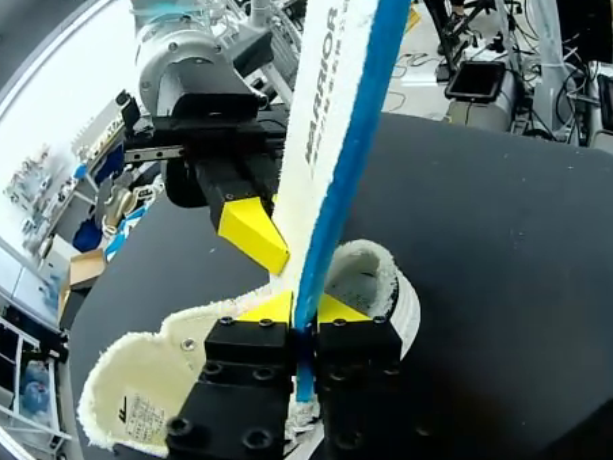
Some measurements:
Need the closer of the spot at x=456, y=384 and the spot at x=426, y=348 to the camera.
The spot at x=456, y=384, I think.

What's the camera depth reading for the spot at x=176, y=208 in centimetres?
The spot at x=176, y=208 sits about 46.1 centimeters away.

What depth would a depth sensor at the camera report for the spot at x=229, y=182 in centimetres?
Maybe 15.1 centimeters.

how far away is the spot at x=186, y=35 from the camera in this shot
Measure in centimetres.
Close to 19.4 centimeters.

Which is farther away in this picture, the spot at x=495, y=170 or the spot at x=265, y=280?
The spot at x=265, y=280 is farther.

